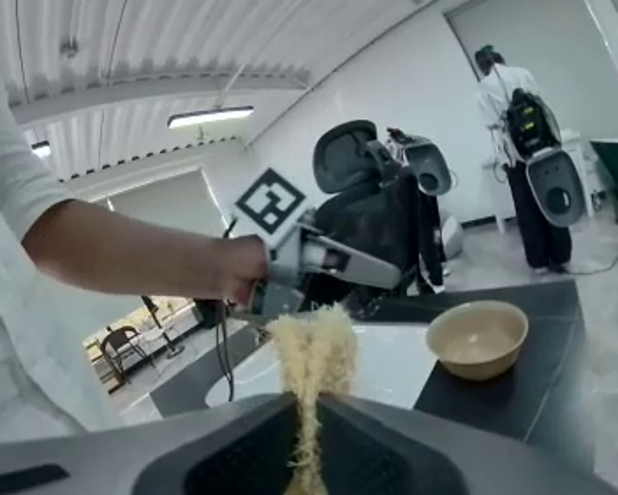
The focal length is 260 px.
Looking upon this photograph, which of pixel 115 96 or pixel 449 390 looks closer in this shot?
pixel 449 390

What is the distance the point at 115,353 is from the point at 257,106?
4.18 meters

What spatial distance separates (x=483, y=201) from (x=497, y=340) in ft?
10.85

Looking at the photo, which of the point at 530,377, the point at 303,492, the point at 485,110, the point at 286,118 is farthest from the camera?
the point at 286,118

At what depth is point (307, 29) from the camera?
8.307 ft

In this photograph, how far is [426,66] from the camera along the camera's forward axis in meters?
2.75

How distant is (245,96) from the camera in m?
3.36

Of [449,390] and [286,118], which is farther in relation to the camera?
[286,118]

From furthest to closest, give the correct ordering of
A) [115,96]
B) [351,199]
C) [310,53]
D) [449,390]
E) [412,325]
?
1. [310,53]
2. [115,96]
3. [351,199]
4. [412,325]
5. [449,390]

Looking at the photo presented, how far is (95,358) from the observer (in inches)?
115.17

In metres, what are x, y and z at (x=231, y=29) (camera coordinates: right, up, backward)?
(-0.736, 2.094, -2.100)

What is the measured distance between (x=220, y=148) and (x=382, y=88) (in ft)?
9.62

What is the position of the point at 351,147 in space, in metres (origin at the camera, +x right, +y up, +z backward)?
(0.126, 0.303, -0.769)

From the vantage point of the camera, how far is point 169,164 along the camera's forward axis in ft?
13.04

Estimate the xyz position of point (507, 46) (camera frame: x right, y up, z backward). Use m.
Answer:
(2.237, 2.310, -2.189)

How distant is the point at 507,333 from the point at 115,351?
4.26 m

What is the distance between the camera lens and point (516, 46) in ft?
6.98

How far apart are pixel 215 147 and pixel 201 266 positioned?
4887 millimetres

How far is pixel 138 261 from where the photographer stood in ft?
0.81

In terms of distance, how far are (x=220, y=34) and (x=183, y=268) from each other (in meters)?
2.86

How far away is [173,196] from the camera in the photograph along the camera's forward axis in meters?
3.97

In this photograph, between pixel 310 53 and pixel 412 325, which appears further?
pixel 310 53

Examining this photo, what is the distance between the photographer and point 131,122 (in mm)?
2711
